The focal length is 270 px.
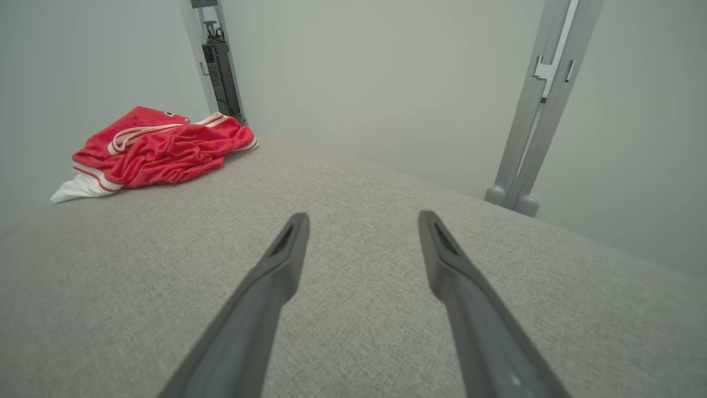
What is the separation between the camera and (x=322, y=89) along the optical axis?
2.638 feet

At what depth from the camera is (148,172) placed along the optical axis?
0.34 m

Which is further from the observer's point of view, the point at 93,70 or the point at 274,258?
the point at 93,70

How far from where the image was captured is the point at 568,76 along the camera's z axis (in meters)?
0.45

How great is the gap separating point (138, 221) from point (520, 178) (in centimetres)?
65.6

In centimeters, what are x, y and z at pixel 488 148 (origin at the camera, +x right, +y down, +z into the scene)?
(29.4, -10.8, 58.4)

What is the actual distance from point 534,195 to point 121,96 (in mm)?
1009

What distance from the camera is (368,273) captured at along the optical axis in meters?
0.22

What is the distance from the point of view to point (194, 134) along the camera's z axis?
0.39 m

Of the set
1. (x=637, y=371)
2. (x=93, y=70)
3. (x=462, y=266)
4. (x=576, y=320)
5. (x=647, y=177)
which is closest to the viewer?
(x=462, y=266)

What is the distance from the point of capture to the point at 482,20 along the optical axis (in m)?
0.49

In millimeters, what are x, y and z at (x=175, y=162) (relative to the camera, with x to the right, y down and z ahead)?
(-234, -48, 359)

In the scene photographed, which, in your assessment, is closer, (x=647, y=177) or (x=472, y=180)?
(x=647, y=177)

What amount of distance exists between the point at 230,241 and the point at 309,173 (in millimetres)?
154

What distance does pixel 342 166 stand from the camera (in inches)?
15.94

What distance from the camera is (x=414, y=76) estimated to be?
61.6 cm

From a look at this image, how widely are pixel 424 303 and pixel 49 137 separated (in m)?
0.87

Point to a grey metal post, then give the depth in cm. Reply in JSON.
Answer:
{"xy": [526, 126], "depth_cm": 52.2}
